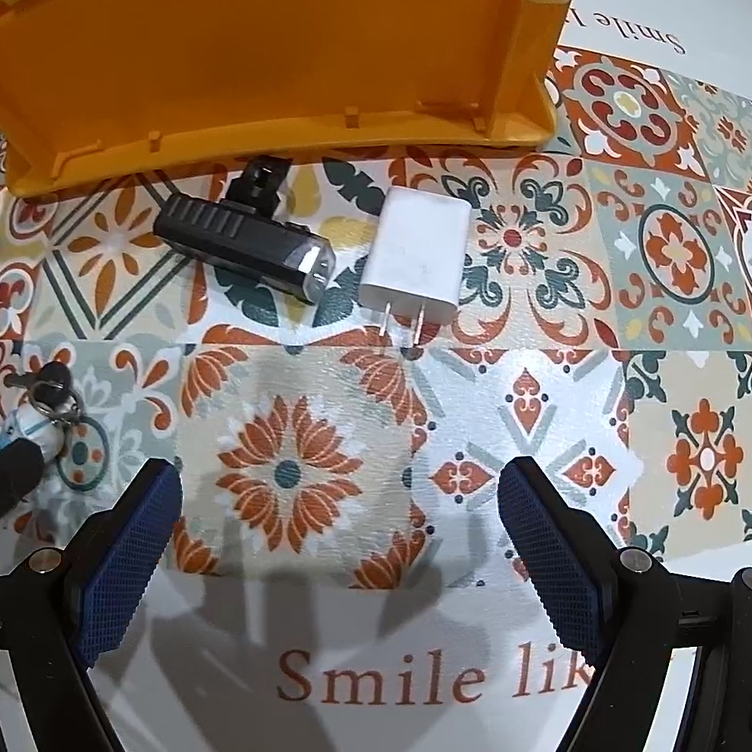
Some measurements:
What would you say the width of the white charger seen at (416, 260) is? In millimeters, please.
Around 36 mm across.

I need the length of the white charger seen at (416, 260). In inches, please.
2.0 in or so.

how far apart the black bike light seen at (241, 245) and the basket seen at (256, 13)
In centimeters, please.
The distance is about 8.8 cm.

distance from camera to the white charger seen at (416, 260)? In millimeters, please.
That's 168 mm.

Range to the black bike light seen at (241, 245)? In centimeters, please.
About 16.8 cm.

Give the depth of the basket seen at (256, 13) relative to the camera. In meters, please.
0.136 m.

